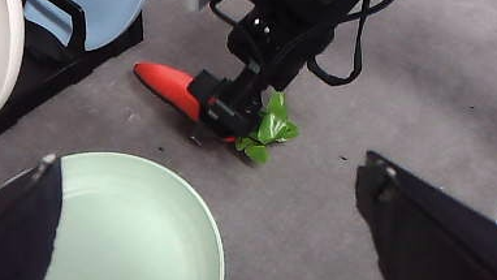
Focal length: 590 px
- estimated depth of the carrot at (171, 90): 56.2 centimetres.
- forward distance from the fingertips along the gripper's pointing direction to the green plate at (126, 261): 25.0 centimetres.
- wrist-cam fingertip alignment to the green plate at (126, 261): 6.5 centimetres to the left, then 23.2 centimetres down.
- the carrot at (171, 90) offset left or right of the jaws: 4.0 centimetres to the left.
